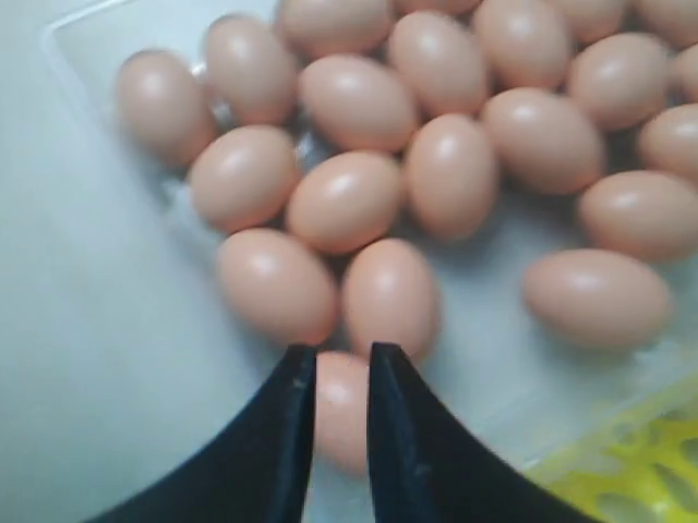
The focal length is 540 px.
(1) What's the distance from my viewpoint to the spot at pixel (155, 37)? Roughly is fine. Use a full sentence.
Solution: Along the camera's viewing axis, the spot at pixel (155, 37) is 0.28 metres out.
(2) Distance of the spot at pixel (17, 254) from the lens? Roughly is fine. Use a full sentence.
Solution: The range from the camera to the spot at pixel (17, 254) is 0.26 metres.
(3) please estimate depth for the spot at pixel (550, 394)
Roughly is fine. Use a full sentence.
Solution: The distance from the camera to the spot at pixel (550, 394) is 0.25 metres.
(4) distance from camera to the spot at pixel (144, 293)? Roughly is fine. Use a full sentence.
Solution: The range from the camera to the spot at pixel (144, 293) is 0.26 metres.
(5) Check whether the distance from the camera to the spot at pixel (250, 384) exceeds 0.1 metres.
Solution: Yep
(6) What distance is the spot at pixel (645, 154) from the camera at? Roughly is fine. Use a full sentence.
Solution: The z-distance from the camera to the spot at pixel (645, 154) is 0.25 metres.
(7) What's the z-distance of the spot at pixel (155, 392) from the camera? Roughly is fine. Use a full sentence.
Solution: The range from the camera to the spot at pixel (155, 392) is 0.25 metres.
